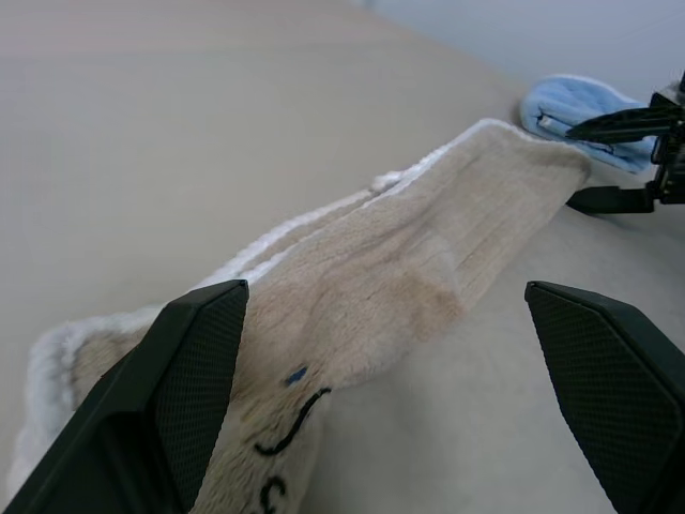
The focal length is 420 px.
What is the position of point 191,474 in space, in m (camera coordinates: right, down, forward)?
(-0.025, 0.036, 0.070)

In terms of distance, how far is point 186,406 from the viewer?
0.07 m

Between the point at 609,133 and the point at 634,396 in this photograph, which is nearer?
the point at 634,396

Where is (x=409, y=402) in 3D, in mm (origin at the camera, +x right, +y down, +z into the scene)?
(29, 62, 182)

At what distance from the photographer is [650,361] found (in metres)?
0.07

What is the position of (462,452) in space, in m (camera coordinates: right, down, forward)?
(0.050, 0.081, 0.175)

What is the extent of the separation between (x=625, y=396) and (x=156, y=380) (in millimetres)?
75

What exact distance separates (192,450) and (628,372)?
2.90 inches

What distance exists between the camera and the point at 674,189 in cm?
31.5

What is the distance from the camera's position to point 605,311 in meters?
0.07

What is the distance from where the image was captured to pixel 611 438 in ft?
0.24

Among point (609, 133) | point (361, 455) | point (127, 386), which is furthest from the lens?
point (609, 133)

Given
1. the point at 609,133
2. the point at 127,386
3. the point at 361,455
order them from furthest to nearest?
the point at 609,133 > the point at 361,455 > the point at 127,386

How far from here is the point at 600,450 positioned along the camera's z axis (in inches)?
2.94

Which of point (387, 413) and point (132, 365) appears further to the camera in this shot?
point (387, 413)

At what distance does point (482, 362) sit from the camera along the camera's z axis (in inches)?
8.13

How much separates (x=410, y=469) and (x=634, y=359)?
0.12 metres

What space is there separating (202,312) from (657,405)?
2.96 inches

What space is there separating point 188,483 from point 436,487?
0.402 feet

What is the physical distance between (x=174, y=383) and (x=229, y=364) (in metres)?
0.03

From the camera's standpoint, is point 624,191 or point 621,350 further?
point 624,191

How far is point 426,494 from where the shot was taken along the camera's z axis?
0.16m

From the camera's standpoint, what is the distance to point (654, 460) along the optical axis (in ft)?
0.20
